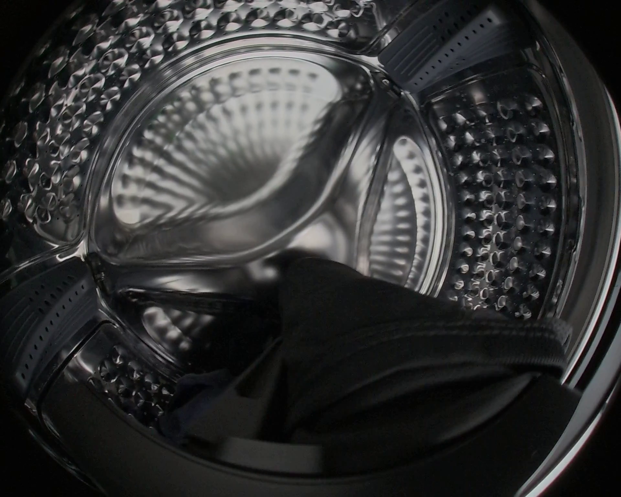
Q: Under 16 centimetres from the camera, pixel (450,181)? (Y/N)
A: N
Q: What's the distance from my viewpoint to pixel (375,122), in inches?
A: 5.9 inches
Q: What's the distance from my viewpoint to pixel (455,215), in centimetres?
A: 21.5 centimetres
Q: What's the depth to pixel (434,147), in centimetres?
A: 19.1 centimetres
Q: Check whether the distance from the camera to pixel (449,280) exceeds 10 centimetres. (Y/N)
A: Y
